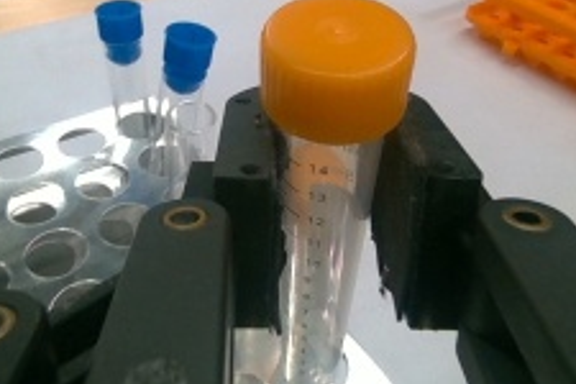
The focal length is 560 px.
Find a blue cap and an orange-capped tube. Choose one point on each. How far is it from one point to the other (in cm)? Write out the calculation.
Blue cap: at (190, 39), depth: about 17.4 cm
Orange-capped tube: at (336, 42), depth: about 8.6 cm
Gap across the image: about 3.7 cm
Depth gap = 17.4 - 8.6 = 8.8 cm
Straight-line distance = sqrt(gap across the image^2 + depth gap^2) = sqrt(3.7^2 + 8.8^2) = 9.5 cm
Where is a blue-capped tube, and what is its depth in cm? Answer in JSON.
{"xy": [119, 14], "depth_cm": 19.0}
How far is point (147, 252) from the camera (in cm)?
6.7
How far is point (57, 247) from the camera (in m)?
0.17
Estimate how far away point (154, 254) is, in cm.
6.7
